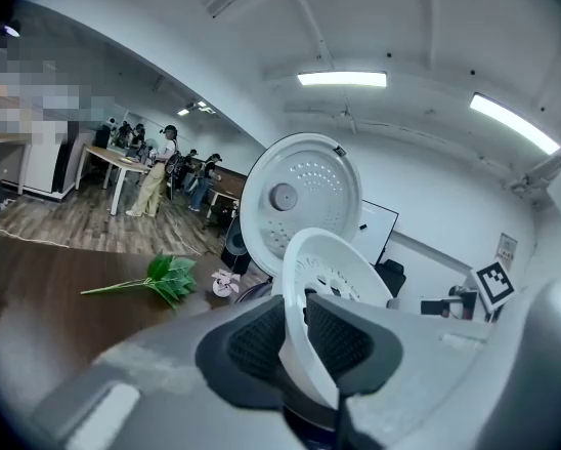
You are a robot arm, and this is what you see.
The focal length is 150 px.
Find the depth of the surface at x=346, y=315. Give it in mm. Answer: ~73 millimeters.
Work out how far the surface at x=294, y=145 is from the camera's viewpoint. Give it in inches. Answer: ~8.6 inches.
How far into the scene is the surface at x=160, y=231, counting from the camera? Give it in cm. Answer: ~199.5 centimeters.
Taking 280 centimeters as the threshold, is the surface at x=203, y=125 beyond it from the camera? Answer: Yes.
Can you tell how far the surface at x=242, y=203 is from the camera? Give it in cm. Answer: ~20.3 centimeters.
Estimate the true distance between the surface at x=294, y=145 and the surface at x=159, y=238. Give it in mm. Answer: ~2325 millimeters.
